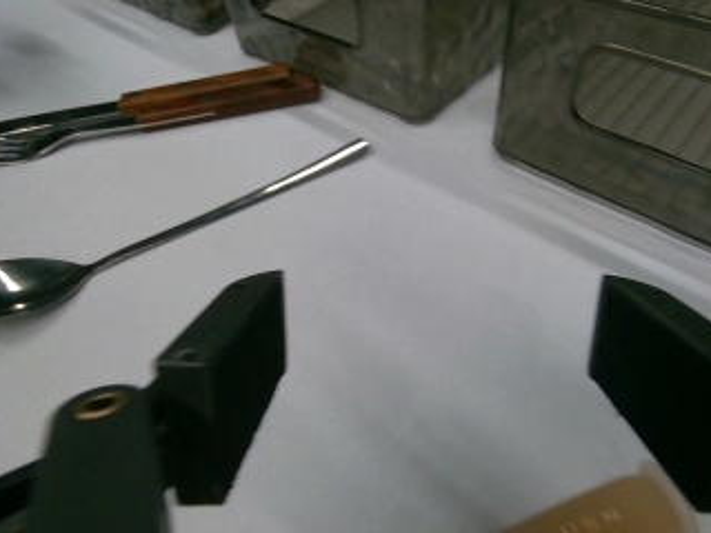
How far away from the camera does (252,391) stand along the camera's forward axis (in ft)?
0.262

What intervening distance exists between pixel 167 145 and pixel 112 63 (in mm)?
115

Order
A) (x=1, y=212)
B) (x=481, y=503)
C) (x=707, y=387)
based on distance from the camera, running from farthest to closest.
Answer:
(x=1, y=212) > (x=481, y=503) > (x=707, y=387)

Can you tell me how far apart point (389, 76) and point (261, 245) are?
0.103m

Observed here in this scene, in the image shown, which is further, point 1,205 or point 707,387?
point 1,205

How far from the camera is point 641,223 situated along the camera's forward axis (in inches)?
7.28

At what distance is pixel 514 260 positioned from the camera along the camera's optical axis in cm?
18.2

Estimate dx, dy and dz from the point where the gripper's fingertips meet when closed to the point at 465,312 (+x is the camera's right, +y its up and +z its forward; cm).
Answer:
(2.2, -1.0, 5.9)

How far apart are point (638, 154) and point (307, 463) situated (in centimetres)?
15.6

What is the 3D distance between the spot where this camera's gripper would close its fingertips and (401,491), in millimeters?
63

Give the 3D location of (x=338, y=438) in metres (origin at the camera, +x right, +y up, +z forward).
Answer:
(-0.005, -0.053, 0.149)

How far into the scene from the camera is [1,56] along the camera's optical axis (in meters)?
0.352

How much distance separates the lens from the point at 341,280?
187 millimetres

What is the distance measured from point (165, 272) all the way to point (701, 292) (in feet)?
0.666

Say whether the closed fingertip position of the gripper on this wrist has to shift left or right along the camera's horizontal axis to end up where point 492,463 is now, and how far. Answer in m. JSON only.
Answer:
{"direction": "right", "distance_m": 0.023}

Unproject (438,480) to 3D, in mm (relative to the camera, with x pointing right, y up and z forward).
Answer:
(24, -62, 137)

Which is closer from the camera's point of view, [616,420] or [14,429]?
[616,420]

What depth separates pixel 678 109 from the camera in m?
0.225

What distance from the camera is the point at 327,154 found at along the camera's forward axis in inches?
9.30

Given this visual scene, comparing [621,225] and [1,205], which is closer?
[621,225]

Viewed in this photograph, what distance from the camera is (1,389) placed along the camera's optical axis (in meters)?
0.178

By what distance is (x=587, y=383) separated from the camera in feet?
0.485

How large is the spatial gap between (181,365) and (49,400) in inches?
5.42

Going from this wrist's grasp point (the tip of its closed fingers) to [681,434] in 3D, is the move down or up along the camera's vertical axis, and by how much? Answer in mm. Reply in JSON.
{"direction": "down", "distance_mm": 19}

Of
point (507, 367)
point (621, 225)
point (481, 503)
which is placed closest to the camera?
point (481, 503)

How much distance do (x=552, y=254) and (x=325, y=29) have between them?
0.157 m

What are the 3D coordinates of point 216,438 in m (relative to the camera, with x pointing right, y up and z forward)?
(-0.019, -0.024, 0.068)
